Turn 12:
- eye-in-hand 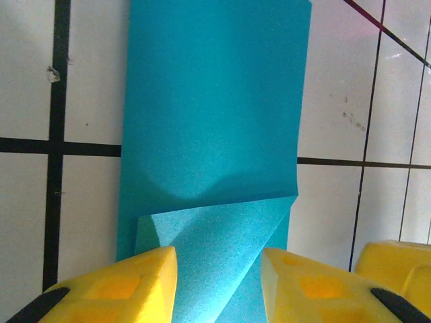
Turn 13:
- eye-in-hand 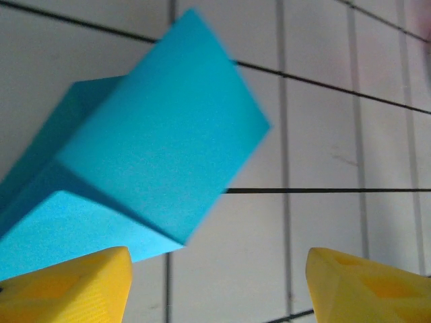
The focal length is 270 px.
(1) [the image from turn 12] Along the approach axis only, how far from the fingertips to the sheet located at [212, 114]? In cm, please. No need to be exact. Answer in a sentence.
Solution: Moving straight along its axis, the tool tip reaches the level of the sheet located at [212, 114] after 4 cm.
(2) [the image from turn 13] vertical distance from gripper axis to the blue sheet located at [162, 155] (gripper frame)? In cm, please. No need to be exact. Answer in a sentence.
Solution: In the tool frame, the up-or-down offset from the tool line to the blue sheet located at [162, 155] is 1 cm up.
